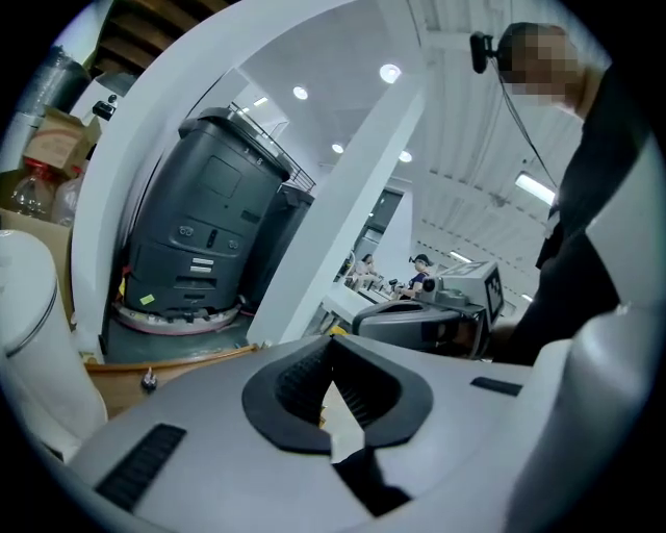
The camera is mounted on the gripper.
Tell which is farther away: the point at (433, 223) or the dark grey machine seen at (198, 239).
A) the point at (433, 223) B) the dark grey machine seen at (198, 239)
A)

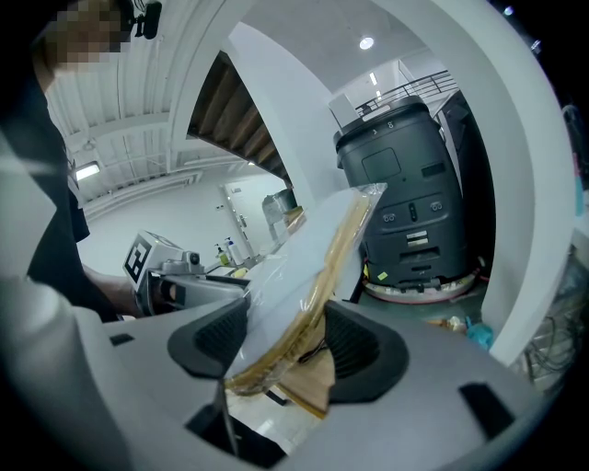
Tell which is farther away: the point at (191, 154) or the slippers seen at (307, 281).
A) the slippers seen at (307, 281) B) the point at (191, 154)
B)

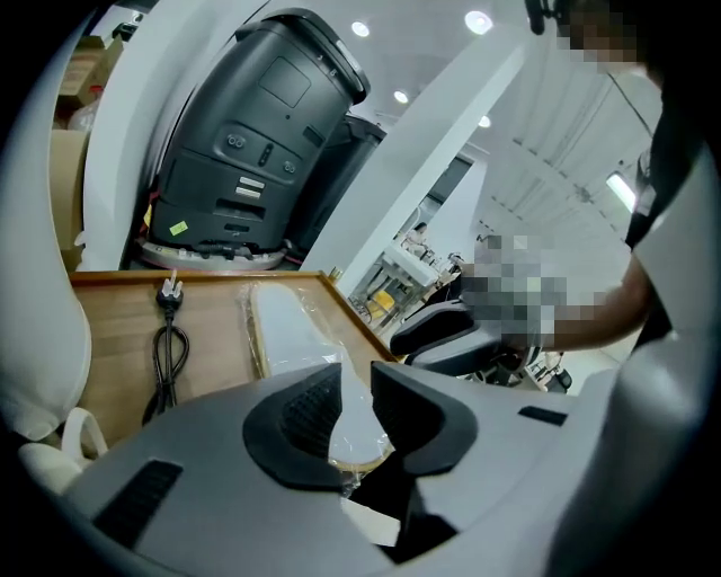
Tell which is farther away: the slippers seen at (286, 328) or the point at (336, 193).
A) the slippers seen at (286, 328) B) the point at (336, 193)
B)

